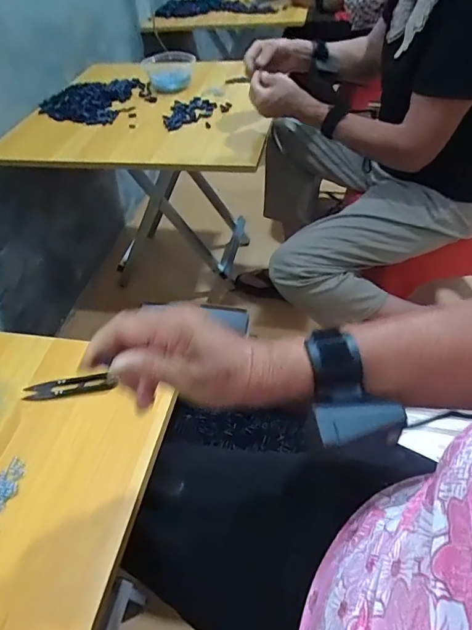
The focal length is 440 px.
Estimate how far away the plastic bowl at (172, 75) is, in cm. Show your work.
Edge pixels: (141, 62), (195, 62)
Physical size ≈ 13.3 cm
Size in pixels = 195 − 141 = 54 px
Depth = focal length × physical size ÷ size in pixels = 440 × 13.3 ÷ 54 = 108.4 cm
